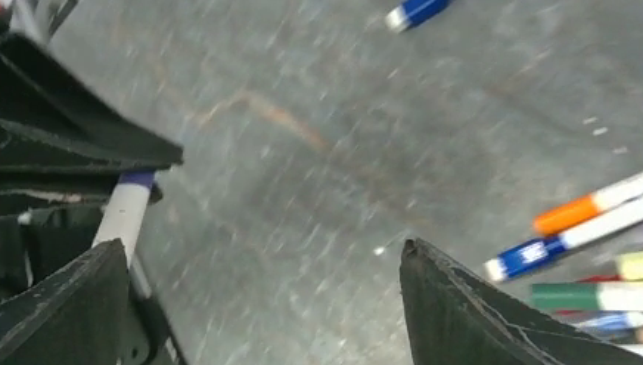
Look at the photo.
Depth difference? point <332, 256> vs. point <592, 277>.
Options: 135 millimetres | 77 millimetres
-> 77 millimetres
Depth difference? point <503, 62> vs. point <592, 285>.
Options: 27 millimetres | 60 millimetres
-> 60 millimetres
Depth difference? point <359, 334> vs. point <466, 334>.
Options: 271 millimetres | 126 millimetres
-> 271 millimetres
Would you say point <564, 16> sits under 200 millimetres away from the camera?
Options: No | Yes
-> No
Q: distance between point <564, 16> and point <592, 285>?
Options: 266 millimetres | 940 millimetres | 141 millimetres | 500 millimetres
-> 141 millimetres
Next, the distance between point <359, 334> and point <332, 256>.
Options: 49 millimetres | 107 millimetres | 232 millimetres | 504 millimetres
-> 49 millimetres
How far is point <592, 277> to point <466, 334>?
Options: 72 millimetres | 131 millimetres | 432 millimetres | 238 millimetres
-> 238 millimetres
